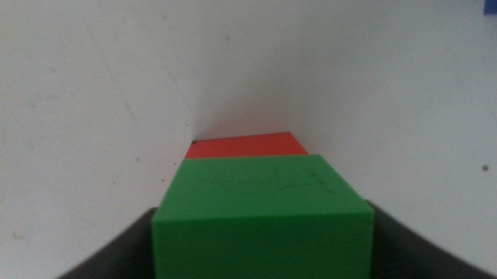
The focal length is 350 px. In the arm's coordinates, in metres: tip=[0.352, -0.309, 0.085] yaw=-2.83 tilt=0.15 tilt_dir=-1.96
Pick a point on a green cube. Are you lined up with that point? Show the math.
Green cube: at (262, 217)
Spot straight below the gripper: (260, 231)
Error right in the image ≈ -0.002 m
Error up in the image ≈ 0.017 m
Image right, in the arm's axes = (cos(yaw), sin(yaw)) = (cos(-2.83), sin(-2.83)) = (-0.952, -0.307)
Image up, in the arm's axes = (-sin(yaw), cos(yaw)) = (0.307, -0.952)
Move = error right × image right + error up × image up = -0.002 × (-0.952, -0.307) + 0.017 × (0.307, -0.952) = (0.007, -0.016) m
New position = tip + move = (0.352, -0.309) + (0.007, -0.016) = (0.359, -0.325) m
Distance to move = √(0.007² + (-0.016)²) = 0.017 m
Lined up (within 0.02 m)? 0.017 < 0.02, so yes
